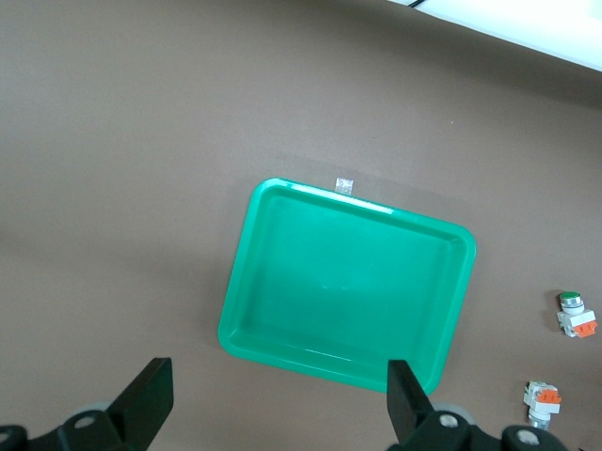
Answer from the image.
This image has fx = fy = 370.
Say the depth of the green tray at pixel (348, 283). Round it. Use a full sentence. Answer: The camera is 22 inches from the green tray at pixel (348, 283).
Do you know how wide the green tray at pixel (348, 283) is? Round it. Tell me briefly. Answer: 13 inches or so.
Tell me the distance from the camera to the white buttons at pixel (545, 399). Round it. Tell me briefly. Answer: Somewhere near 21 inches.
